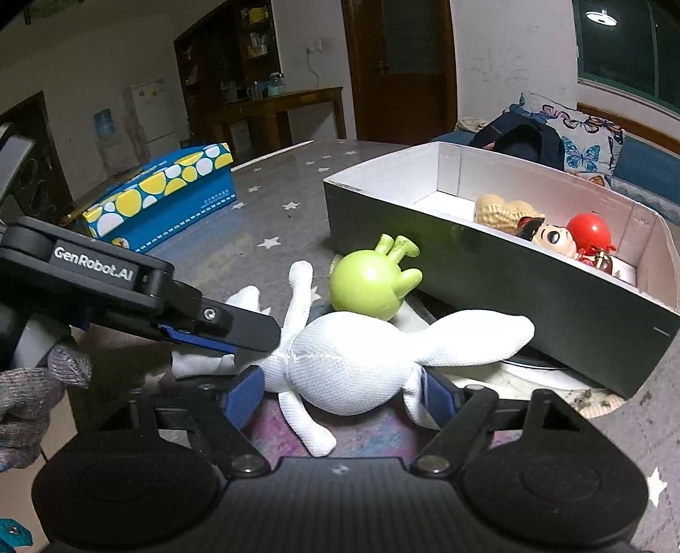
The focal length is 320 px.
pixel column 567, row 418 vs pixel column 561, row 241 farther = pixel column 561, row 241
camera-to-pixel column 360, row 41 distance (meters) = 1.81
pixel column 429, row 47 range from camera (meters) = 1.67
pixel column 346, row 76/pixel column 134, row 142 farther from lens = pixel column 134, row 142
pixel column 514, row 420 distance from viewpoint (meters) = 0.08
